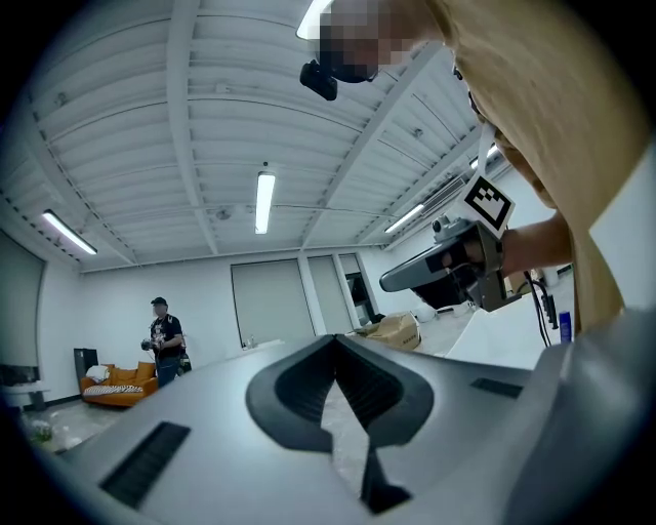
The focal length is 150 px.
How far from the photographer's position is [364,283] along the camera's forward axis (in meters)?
4.52

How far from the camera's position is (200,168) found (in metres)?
1.31

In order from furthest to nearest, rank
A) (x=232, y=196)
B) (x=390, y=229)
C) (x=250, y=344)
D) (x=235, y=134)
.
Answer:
1. (x=390, y=229)
2. (x=250, y=344)
3. (x=232, y=196)
4. (x=235, y=134)

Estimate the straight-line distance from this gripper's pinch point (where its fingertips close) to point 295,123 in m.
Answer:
1.93

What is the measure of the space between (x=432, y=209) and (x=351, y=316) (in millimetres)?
3402

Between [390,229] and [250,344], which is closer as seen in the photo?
[250,344]

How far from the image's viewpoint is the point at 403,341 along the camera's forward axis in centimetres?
233.3

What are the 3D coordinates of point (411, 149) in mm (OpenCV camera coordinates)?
(1211, -1702, 1907)

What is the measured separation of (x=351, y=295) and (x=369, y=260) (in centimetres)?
134.9

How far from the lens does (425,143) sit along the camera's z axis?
1811 mm

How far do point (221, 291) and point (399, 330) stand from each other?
11.355 feet

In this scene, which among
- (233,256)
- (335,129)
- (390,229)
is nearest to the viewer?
(335,129)

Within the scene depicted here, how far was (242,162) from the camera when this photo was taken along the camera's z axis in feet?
4.87

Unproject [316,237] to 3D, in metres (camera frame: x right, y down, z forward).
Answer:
(-0.378, -0.569, 3.707)

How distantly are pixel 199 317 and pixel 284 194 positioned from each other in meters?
2.81

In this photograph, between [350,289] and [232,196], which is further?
[350,289]

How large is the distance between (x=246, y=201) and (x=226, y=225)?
2.225ft

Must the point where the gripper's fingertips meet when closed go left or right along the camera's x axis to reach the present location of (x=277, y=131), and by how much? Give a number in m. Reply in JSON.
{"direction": "left", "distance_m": 0.580}

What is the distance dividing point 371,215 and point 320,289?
7.167ft

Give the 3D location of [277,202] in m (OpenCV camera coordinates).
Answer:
(-0.866, -0.927, 2.301)

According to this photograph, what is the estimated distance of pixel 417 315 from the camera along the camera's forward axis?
12.783 feet

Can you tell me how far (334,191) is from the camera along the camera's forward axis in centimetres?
223.3

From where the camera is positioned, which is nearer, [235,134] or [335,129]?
[235,134]

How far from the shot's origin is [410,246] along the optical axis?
4.58 meters

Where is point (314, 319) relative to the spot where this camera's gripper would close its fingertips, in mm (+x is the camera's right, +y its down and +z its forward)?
(-410, 1282, 3275)

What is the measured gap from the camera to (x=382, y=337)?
2.35 metres

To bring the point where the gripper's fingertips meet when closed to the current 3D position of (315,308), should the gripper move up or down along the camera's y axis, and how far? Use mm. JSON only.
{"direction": "down", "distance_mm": 1044}
